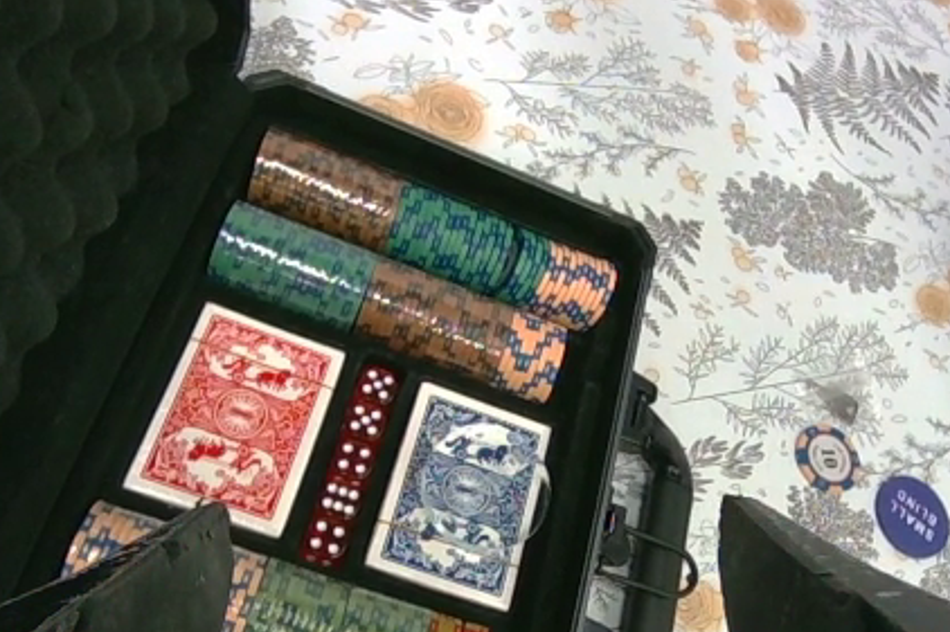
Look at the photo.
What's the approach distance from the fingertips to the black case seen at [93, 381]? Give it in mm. 143
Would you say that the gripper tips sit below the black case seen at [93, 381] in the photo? yes
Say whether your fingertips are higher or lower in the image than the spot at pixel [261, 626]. higher
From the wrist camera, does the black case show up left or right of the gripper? left
